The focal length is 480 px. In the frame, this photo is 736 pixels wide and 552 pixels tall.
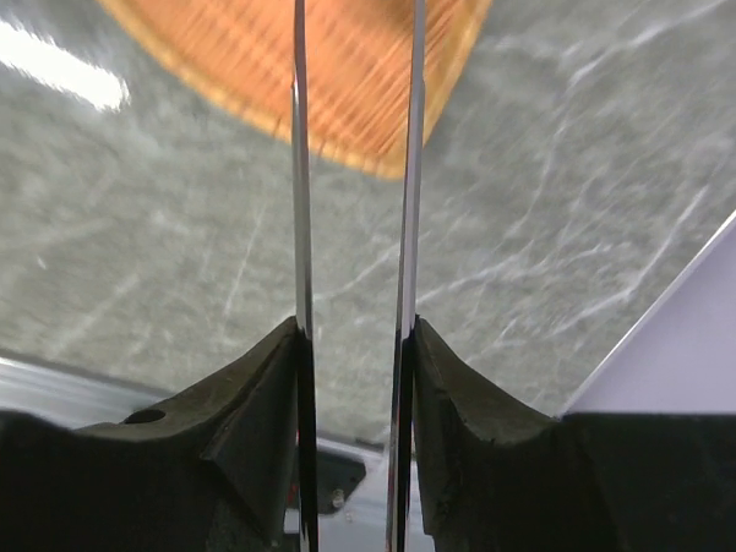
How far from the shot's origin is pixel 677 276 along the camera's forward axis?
1.246ft

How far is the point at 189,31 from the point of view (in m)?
0.228

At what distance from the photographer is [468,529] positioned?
0.065m

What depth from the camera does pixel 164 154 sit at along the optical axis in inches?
10.71

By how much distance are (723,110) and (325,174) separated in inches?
10.51

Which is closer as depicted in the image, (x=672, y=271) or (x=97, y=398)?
(x=97, y=398)

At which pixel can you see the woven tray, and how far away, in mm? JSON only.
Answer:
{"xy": [217, 50], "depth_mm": 235}

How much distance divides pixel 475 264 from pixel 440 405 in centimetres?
27.0

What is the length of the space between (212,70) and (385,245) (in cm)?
14.9

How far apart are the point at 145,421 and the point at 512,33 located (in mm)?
277

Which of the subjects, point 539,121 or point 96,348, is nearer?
point 539,121

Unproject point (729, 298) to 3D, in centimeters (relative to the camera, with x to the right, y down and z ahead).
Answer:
(29.7, 1.8, 38.9)

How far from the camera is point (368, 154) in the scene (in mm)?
253

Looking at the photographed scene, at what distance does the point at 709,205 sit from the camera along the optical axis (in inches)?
13.77

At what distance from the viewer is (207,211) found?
11.52 inches

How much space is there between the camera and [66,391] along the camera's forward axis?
34.1 centimetres

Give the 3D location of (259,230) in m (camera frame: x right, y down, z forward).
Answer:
(-0.069, -0.029, 0.304)

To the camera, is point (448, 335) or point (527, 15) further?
point (448, 335)
